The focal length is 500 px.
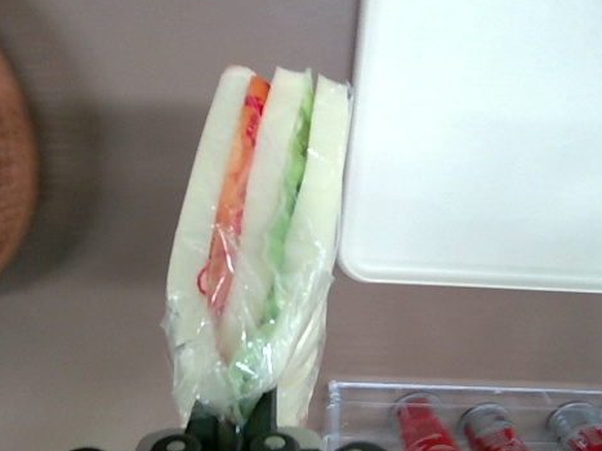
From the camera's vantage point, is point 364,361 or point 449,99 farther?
point 364,361

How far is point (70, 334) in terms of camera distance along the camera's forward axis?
0.481 meters

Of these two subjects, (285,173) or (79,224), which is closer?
(285,173)

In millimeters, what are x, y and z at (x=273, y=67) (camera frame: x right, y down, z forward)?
(-22, -126, 404)

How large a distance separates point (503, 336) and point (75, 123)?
44.5cm

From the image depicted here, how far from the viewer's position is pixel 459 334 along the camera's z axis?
0.497 meters

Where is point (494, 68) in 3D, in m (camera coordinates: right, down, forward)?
(0.157, -0.127, 0.408)

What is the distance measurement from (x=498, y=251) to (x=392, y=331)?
12.7 cm

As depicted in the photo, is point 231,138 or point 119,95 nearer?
point 231,138

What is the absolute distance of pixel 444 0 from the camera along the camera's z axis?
15.33 inches

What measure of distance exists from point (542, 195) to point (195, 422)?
40.8 centimetres

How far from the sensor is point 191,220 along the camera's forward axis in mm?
159

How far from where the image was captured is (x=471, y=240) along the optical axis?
1.507 feet

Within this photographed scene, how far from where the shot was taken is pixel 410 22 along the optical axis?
394mm

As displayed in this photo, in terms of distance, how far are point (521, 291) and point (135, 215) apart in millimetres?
369

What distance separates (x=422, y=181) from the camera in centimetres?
43.8

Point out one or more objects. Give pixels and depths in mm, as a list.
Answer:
- tray (530, 117): 422 mm
- sandwich (258, 235): 157 mm

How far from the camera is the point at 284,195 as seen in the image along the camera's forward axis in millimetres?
165
